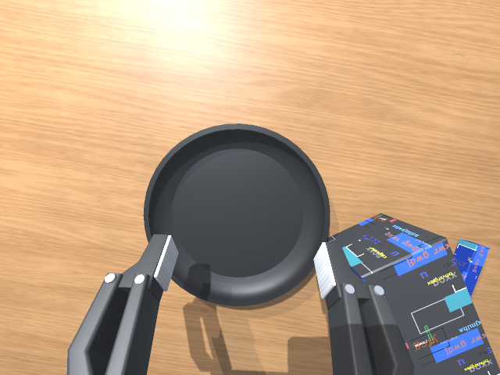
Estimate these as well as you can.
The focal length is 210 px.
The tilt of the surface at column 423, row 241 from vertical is 0 degrees.
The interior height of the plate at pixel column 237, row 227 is 13 mm.
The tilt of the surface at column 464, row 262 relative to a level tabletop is 89 degrees.
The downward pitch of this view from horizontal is 84 degrees.
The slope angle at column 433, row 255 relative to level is 0 degrees.
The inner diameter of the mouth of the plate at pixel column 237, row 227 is 138 mm.
